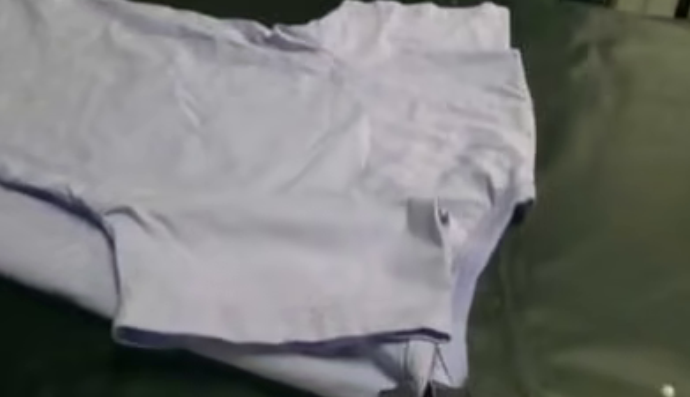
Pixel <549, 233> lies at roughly 32.3 centimetres from the camera.
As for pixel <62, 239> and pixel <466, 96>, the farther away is pixel <466, 96>.
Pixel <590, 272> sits 29.9 centimetres from the camera.
